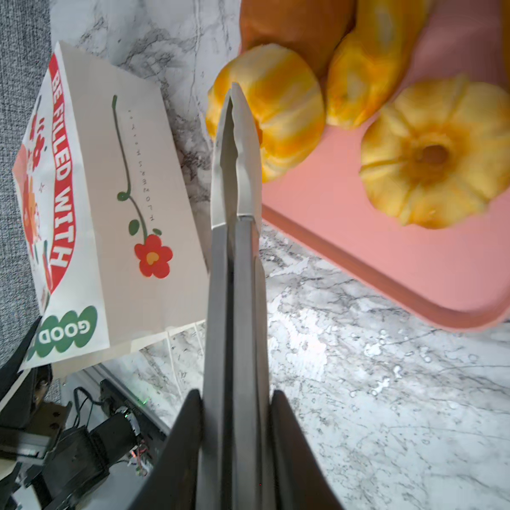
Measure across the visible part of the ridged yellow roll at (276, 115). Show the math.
True span ≈ 8.5 cm
Edge pixels: (222, 69), (315, 147)
Span in pixels = √((315 - 222)² + (147 - 69)²) = 121 px
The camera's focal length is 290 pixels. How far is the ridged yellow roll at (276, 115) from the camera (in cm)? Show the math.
Distance from the camera = focal length · true span / span in pixels = 290 · 8.5 / 121 = 20.4 cm
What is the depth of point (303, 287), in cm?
27.9
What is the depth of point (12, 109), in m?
0.526
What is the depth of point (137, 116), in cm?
30.5
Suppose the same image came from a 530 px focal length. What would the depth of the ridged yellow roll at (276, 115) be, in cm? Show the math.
Distance from the camera = focal length · true span / span in pixels = 530 · 8.5 / 121 = 37.2 cm
